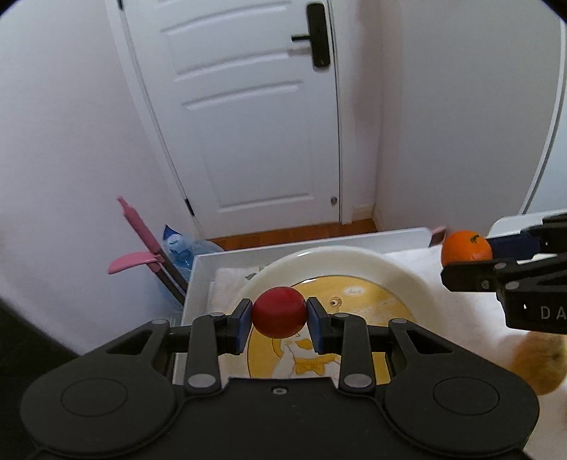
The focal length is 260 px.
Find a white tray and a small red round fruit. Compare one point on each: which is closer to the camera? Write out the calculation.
White tray: pixel (312, 242), depth ≈ 27.3 cm
Small red round fruit: pixel (279, 311), depth ≈ 13.4 cm
Depths: 13.4 < 27.3
Answer: small red round fruit
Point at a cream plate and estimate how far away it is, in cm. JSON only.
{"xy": [354, 256], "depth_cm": 26.3}
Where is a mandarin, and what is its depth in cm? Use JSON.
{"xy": [466, 247], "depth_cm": 13.4}
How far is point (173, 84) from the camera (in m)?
0.834
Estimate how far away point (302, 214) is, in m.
1.365
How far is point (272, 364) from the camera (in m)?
0.218
